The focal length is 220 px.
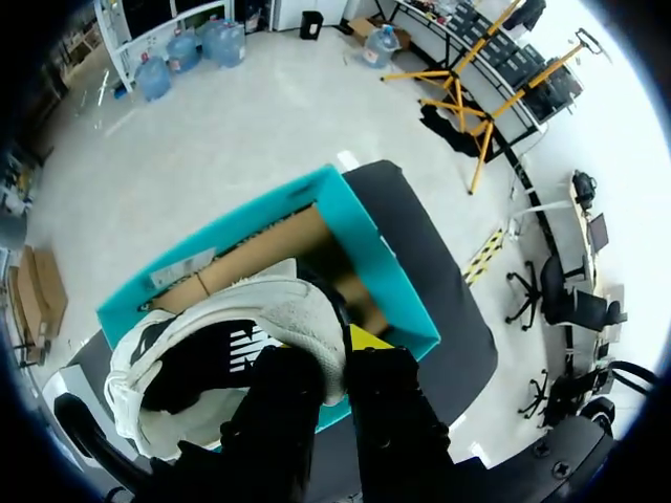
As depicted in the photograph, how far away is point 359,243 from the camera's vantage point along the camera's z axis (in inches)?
13.13

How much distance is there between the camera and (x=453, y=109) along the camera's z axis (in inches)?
58.70

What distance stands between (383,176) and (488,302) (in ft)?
5.147

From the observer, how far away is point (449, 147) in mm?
1630

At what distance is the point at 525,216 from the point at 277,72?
2.846 metres

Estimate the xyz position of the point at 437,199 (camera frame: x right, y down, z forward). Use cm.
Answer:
(72.7, -34.4, 147.1)

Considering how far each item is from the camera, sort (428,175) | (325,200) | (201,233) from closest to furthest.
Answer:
(201,233) < (325,200) < (428,175)

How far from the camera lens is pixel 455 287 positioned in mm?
470

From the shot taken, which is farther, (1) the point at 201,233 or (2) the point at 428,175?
(2) the point at 428,175

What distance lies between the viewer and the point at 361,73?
1586 millimetres

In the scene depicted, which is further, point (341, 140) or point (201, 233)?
point (341, 140)

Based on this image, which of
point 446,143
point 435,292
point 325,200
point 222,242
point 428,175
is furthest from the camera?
point 446,143

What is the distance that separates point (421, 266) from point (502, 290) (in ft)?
5.404

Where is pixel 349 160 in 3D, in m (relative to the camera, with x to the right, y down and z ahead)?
(0.079, -0.556, 1.360)

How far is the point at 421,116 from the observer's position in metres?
1.631

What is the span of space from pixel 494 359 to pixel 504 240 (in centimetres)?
160.9

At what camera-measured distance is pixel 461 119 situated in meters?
1.533

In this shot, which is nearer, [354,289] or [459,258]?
[354,289]

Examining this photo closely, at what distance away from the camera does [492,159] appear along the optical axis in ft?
5.834

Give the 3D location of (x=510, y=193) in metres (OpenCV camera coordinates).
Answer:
(1.821, -0.566, 1.771)

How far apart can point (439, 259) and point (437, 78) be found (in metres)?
2.507

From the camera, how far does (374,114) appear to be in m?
1.497

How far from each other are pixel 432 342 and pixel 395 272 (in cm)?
11.3
